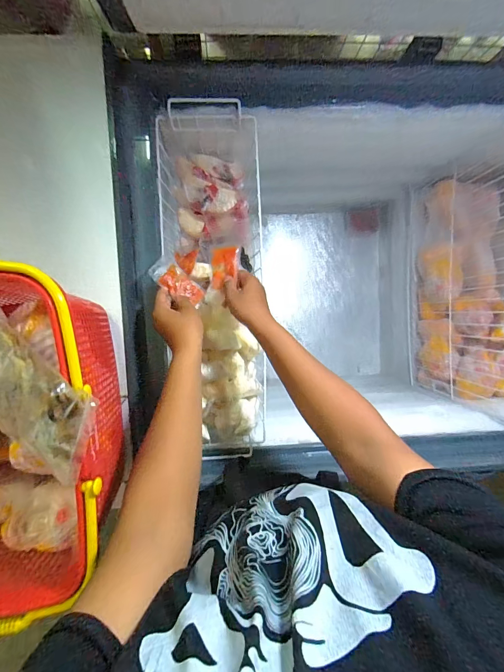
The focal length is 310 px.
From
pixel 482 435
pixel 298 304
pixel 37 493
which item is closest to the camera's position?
pixel 37 493

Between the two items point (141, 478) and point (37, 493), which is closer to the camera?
point (141, 478)

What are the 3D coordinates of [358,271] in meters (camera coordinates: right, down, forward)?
(0.482, -0.289, 1.391)

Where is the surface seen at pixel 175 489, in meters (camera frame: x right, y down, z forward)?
(-0.094, 0.190, 0.383)

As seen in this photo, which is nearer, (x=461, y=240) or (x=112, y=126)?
(x=112, y=126)

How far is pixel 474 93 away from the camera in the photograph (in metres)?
0.941

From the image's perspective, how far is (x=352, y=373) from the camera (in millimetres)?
1413

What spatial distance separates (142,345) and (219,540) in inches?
14.15

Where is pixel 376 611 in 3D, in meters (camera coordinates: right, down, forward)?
(0.086, 0.190, 0.213)

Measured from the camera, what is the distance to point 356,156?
120.2cm

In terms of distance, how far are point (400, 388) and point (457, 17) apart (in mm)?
1118

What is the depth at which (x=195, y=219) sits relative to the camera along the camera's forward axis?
0.753 m

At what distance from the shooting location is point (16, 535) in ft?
1.327

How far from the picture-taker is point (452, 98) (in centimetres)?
99.0

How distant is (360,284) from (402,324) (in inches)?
11.97

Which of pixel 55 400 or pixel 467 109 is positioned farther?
pixel 467 109

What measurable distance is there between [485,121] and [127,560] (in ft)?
3.934

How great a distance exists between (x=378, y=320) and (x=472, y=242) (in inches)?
18.09

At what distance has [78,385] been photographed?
336 mm

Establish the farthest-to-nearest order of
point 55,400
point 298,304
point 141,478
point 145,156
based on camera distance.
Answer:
point 298,304 → point 145,156 → point 141,478 → point 55,400

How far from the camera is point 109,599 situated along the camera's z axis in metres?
0.259

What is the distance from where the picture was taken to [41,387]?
29.2 centimetres

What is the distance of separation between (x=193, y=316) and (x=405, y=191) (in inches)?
39.62
